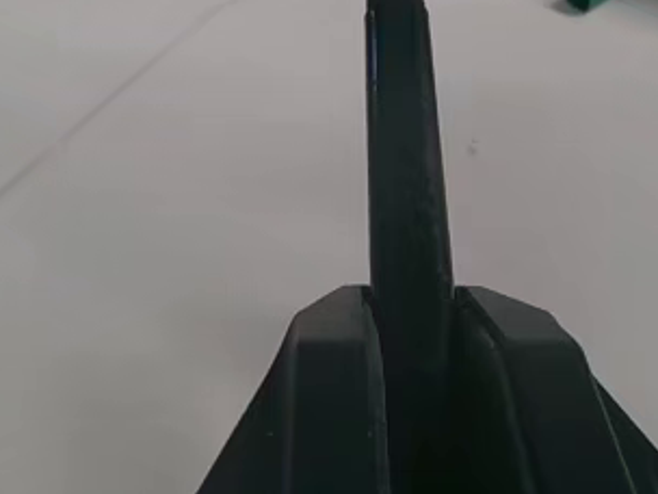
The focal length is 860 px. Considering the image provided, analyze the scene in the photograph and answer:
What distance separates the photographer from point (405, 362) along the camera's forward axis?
0.271 feet

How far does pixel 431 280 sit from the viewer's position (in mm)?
88

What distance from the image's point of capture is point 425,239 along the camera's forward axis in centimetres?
9.0

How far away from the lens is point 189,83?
266 millimetres

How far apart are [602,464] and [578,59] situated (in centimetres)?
20.9

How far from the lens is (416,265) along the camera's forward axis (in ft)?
0.29

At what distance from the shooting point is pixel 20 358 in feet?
0.67

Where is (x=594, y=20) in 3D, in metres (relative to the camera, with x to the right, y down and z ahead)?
(0.082, -0.070, 0.263)

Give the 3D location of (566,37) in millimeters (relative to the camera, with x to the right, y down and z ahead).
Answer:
(72, -64, 259)

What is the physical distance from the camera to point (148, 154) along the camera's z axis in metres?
0.25

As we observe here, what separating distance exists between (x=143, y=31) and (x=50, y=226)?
0.288ft

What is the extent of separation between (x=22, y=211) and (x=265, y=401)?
0.18 metres

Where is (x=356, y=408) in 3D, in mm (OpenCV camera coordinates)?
(2, 13, 68)

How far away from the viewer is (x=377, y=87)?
4.05 inches

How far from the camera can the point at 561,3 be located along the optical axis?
0.27 metres
